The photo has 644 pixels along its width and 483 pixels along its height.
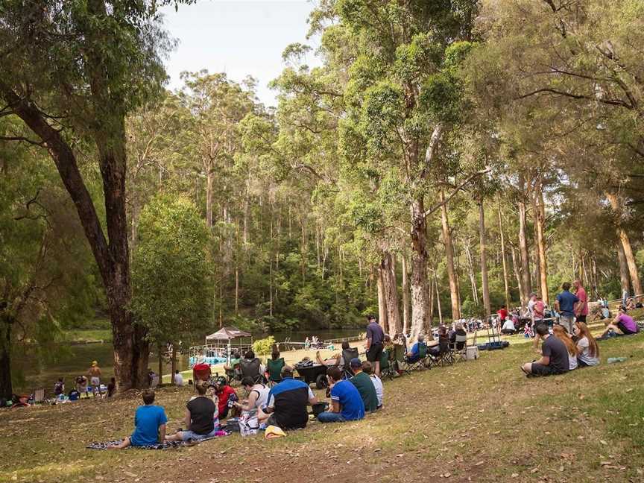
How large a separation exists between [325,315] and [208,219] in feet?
64.0

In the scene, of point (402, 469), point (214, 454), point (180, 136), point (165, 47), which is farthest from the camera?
point (180, 136)

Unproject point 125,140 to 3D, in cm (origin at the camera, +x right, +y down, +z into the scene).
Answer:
(-453, -233, 1263)

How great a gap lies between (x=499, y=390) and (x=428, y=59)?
12058mm

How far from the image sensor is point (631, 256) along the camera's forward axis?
25.8m

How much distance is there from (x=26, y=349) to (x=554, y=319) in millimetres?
16838

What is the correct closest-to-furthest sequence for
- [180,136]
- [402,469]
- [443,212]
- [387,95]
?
[402,469] < [387,95] < [443,212] < [180,136]

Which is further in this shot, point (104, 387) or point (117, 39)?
point (104, 387)

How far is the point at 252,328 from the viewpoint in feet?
165

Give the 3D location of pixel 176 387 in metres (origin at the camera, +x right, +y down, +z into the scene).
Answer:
(-4.14, 4.16, 15.55)

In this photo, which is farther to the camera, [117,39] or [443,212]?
[443,212]

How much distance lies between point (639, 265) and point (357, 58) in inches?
1807

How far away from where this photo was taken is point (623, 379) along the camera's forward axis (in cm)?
747

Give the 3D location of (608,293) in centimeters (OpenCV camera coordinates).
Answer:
(2638, 477, 5041)

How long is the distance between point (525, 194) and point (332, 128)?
11060 millimetres

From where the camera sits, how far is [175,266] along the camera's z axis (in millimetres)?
15586

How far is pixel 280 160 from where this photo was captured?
28094 millimetres

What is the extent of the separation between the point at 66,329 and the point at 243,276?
3475 centimetres

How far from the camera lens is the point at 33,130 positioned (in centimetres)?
1282

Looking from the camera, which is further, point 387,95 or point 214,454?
point 387,95

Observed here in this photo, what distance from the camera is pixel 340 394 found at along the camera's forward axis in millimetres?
7902

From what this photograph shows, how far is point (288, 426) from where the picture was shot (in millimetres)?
7613

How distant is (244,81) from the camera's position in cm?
4638
